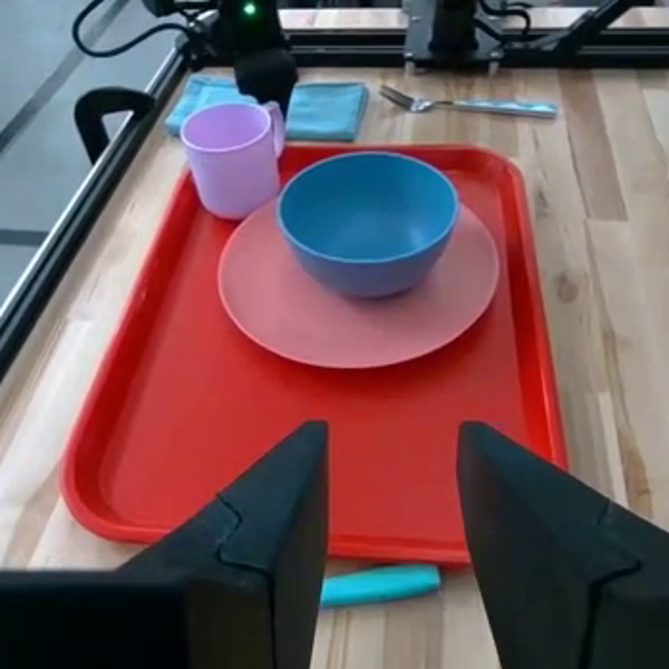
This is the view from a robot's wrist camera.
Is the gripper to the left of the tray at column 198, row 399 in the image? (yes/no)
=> no
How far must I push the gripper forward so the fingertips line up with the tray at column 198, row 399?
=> 350 mm
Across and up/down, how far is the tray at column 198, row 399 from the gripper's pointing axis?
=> 127 mm left; 151 mm down
